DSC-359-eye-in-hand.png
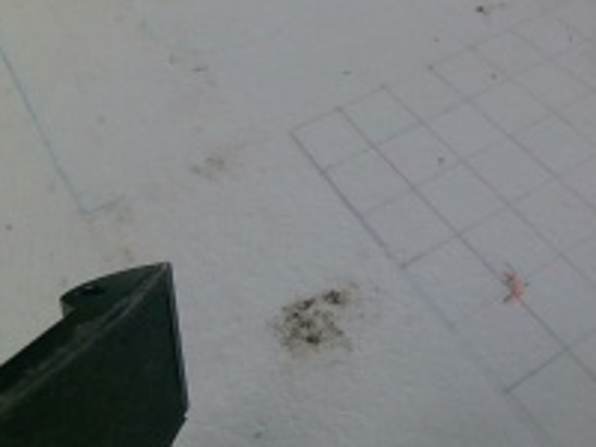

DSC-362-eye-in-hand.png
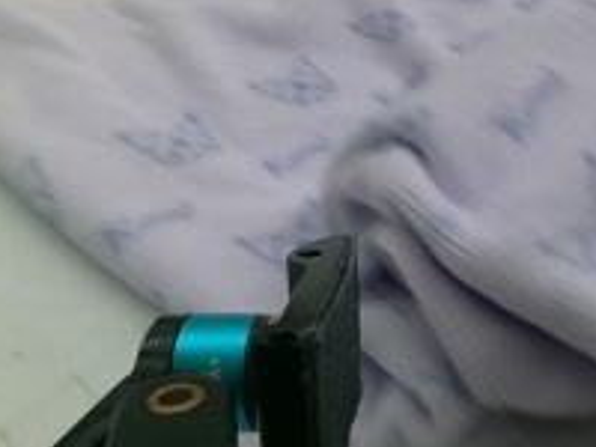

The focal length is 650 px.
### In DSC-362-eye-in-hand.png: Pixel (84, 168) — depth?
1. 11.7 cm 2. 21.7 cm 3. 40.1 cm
2.

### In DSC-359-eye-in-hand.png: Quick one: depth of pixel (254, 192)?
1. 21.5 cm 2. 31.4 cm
1.

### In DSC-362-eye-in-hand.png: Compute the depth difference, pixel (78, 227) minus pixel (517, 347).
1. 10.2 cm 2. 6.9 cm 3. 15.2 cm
2.

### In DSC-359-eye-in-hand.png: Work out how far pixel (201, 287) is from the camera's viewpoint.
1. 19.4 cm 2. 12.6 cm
1.

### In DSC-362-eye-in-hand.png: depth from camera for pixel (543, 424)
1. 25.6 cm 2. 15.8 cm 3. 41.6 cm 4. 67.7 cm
2.

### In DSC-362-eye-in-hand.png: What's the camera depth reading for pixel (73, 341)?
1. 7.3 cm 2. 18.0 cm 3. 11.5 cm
2.

